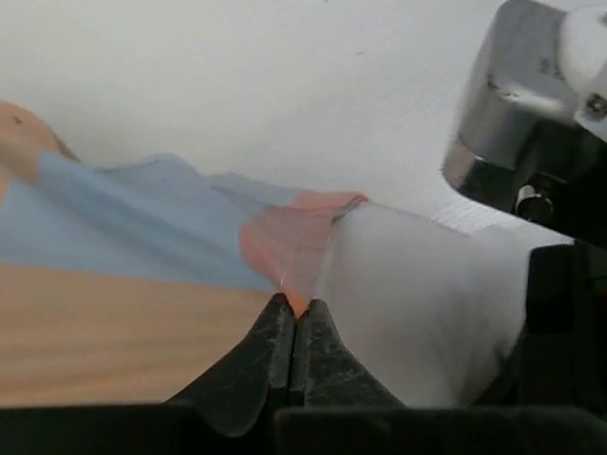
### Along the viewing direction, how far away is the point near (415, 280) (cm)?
32.5 cm.

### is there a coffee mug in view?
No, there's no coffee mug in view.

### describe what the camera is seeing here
A black gripper is at a piece of fabric with tan, blue and salmon-pink areas on a pale surface, with a metal and black mechanism at the right.

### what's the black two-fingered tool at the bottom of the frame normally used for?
It's a gripper, used for grasping and holding things.

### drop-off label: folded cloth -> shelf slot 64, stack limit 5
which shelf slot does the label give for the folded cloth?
The label gives shelf slot 64.

